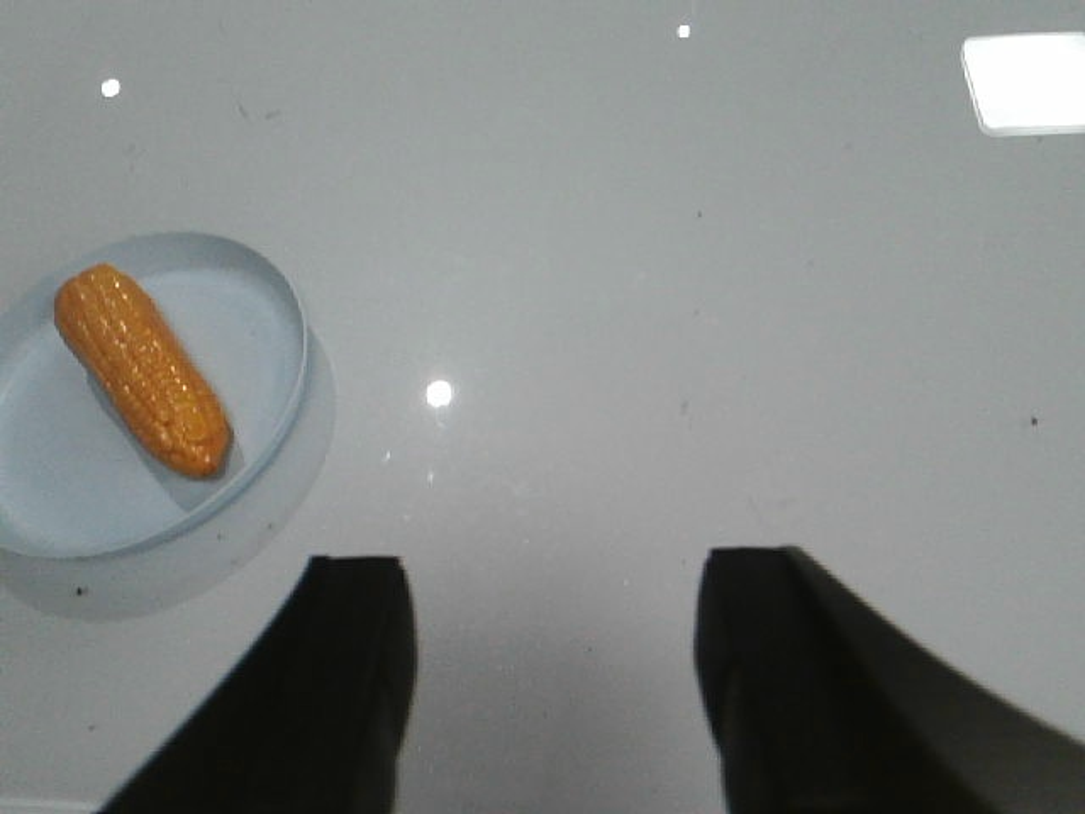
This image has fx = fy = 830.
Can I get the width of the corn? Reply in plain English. Around 0.040 metres across.
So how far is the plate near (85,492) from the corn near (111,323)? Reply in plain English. Roughly 0.082 metres.
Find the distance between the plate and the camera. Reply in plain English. Depth: 0.404 metres.
